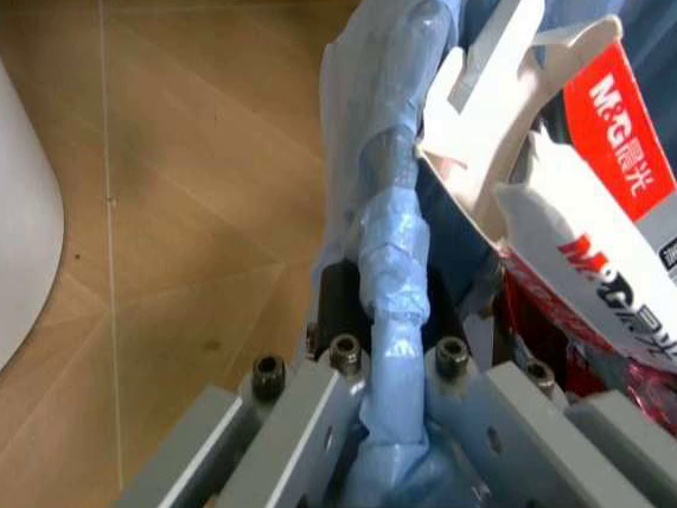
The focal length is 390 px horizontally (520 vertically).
<question>How far from the spot at 254,134 is the spot at 135,172? Answer in millimetres.</question>
<answer>roughly 163 mm</answer>
<question>Depth reading at the spot at 135,172? Answer in millimetres.</question>
<answer>roughly 500 mm</answer>
<question>depth from camera for the spot at 282,294
Answer in millimetres.</question>
<answer>roughly 475 mm</answer>
<question>camera to the spot at 13,475 distance pls
Answer in millimetres.</question>
<answer>roughly 351 mm</answer>
